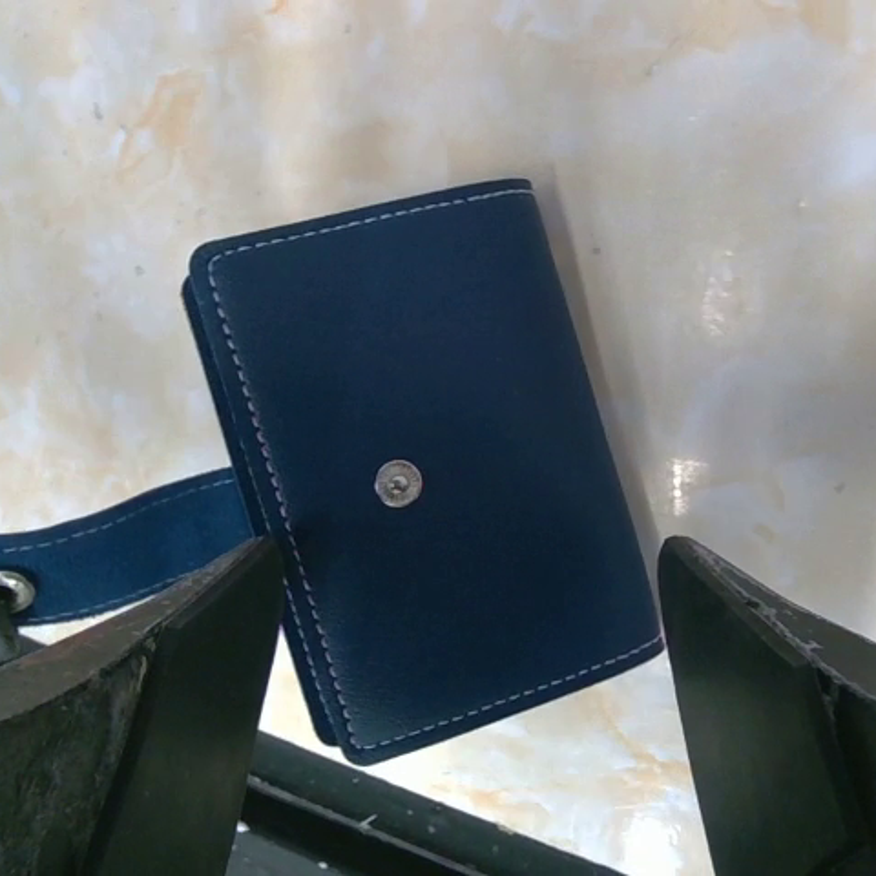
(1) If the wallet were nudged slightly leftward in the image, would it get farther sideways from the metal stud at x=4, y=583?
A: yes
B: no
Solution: B: no
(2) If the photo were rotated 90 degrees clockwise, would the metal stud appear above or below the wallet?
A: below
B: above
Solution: B: above
